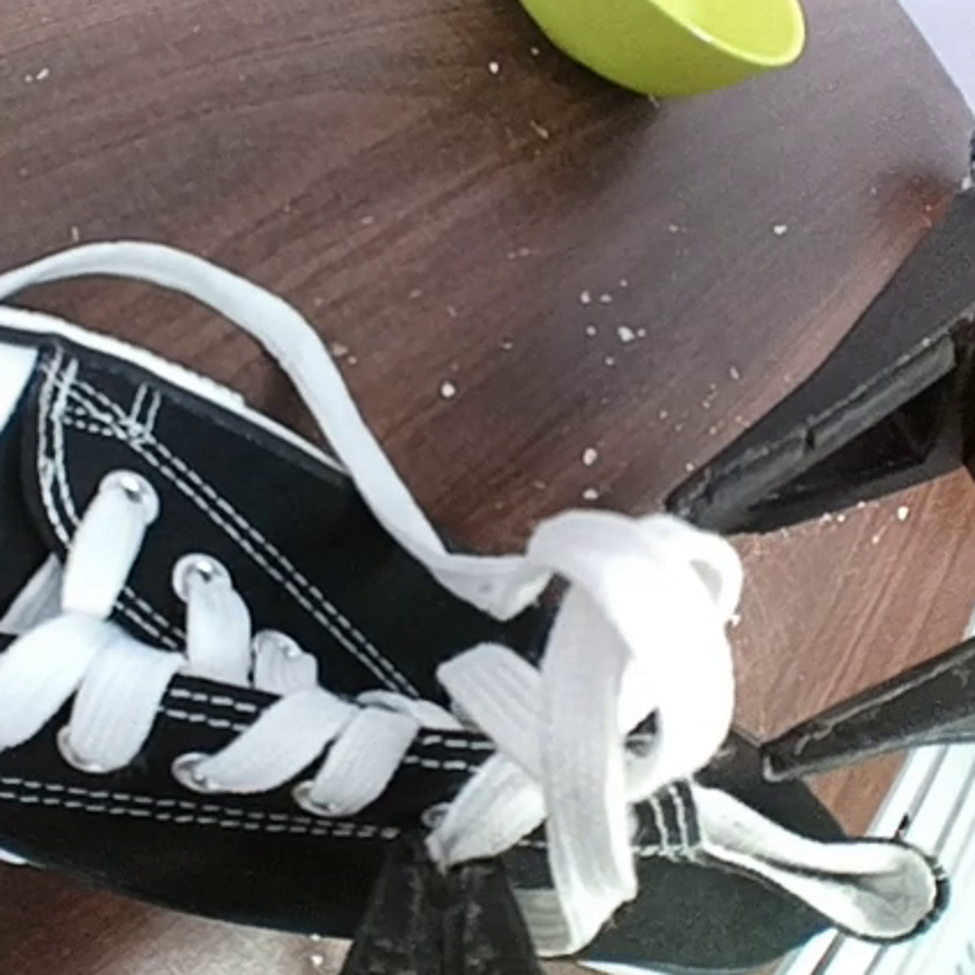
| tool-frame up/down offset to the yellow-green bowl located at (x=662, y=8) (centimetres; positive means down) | -12.4 |
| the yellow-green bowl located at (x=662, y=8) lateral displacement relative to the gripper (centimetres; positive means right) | +5.8 |
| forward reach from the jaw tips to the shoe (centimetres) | 1.7 |
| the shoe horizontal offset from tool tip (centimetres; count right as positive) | -3.9 |
